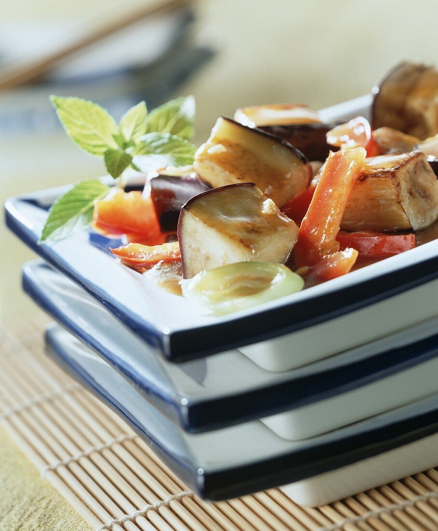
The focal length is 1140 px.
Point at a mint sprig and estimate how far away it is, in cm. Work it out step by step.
Location: (117, 150)
Edges: (40, 240), (191, 96)
Size in pixels = √((191 - 40)² + (240 - 96)²) = 209 px
Real size ≈ 6.7 cm
Distance from the camera = focal length × real size / size in pixels = 1140 × 6.7 / 209 = 36.5 cm
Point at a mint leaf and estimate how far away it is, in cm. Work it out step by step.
Location: (73, 210)
Edges: (40, 243), (101, 182)
Size in pixels = √((101 - 40)² + (243 - 182)²) = 86 px
Real size ≈ 2.7 cm
Distance from the camera = focal length × real size / size in pixels = 1140 × 2.7 / 86 = 35.8 cm
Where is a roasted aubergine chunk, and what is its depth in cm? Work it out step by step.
Location: (233, 229)
Edges: (177, 233), (294, 224)
Size in pixels = √((294 - 177)² + (233 - 224)²) = 117 px
Real size ≈ 3.1 cm
Distance from the camera = focal length × real size / size in pixels = 1140 × 3.1 / 117 = 30.2 cm
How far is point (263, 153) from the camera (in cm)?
33.2
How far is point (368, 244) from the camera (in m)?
0.306
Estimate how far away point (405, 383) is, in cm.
30.3
